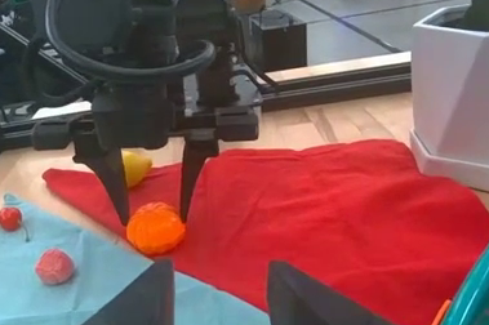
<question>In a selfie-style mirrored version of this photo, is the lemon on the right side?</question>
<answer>yes</answer>
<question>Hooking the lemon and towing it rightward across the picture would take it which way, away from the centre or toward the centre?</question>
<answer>toward the centre</answer>
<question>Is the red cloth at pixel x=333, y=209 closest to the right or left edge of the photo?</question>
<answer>right</answer>
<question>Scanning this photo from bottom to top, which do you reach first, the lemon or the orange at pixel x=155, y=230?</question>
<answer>the orange</answer>
